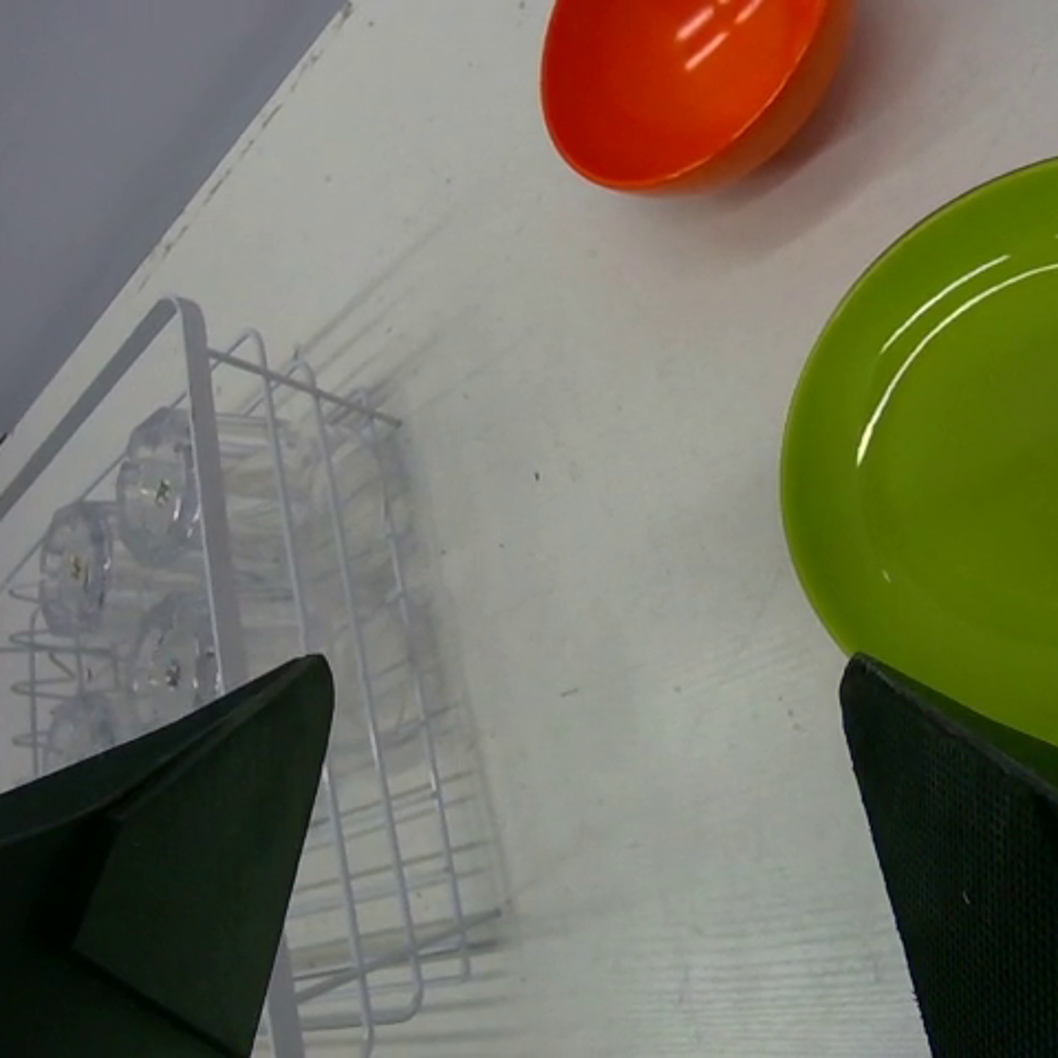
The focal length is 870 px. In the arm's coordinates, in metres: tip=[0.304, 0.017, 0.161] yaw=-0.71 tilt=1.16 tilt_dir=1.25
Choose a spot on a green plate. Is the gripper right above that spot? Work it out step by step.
Green plate: at (1028, 457)
Spot straight below the gripper: (912, 652)
Error right in the picture ≈ 0.038 m
Error up in the picture ≈ 0.052 m
Picture right, in the arm's axes = (cos(yaw), sin(yaw)) = (cos(-0.71), sin(-0.71)) = (0.758, -0.652)
Picture up, in the arm's axes = (-sin(yaw), cos(yaw)) = (0.652, 0.758)
Move = error right × picture right + error up × picture up = 0.038 × (0.758, -0.652) + 0.052 × (0.652, 0.758) = (0.063, 0.015) m
New position = tip + move = (0.304, 0.017) + (0.063, 0.015) = (0.367, 0.032) m
Length of the move = √(0.063² + 0.015²) = 0.065 m
Lined up (within 0.02 m)? 0.065 ≥ 0.02, so no
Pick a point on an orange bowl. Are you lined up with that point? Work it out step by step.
Orange bowl: at (666, 93)
Spot straight below the gripper: (912, 652)
Error right in the picture ≈ -0.065 m
Error up in the picture ≈ 0.199 m
Picture right, in the arm's axes = (cos(yaw), sin(yaw)) = (cos(-0.71), sin(-0.71)) = (0.758, -0.652)
Picture up, in the arm's axes = (-sin(yaw), cos(yaw)) = (0.652, 0.758)
Move = error right × picture right + error up × picture up = -0.065 × (0.758, -0.652) + 0.199 × (0.652, 0.758) = (0.080, 0.193) m
New position = tip + move = (0.304, 0.017) + (0.080, 0.193) = (0.384, 0.210) m
Length of the move = √(0.080² + 0.193²) = 0.209 m
Lined up (within 0.02 m)? 0.209 ≥ 0.02, so no
